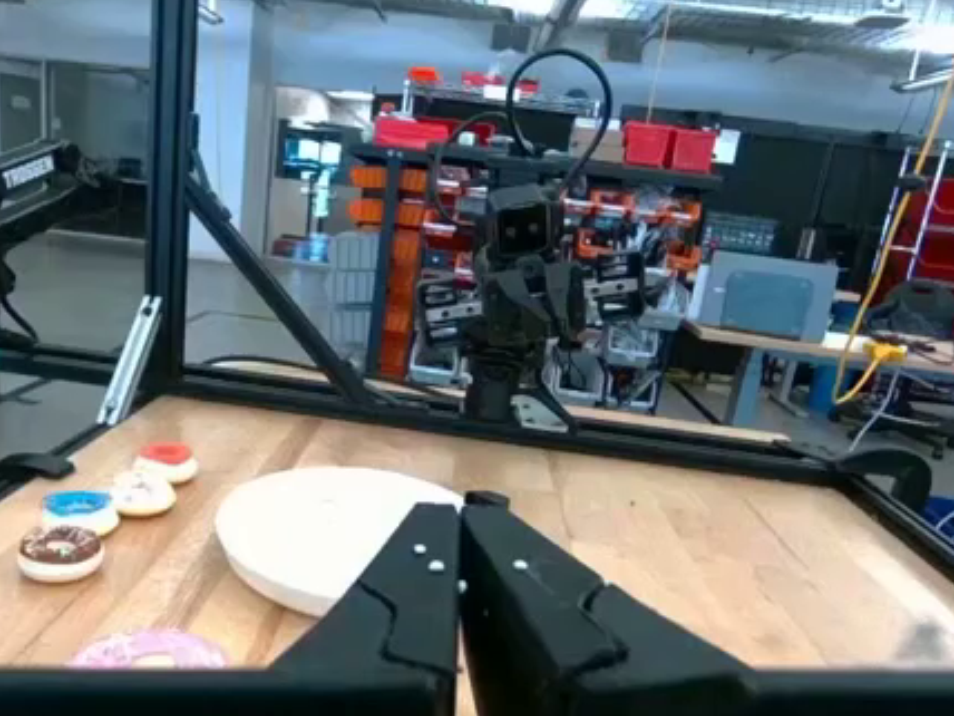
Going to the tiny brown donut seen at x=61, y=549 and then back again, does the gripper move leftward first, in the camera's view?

Yes

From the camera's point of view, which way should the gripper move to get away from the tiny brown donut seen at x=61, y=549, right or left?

Right

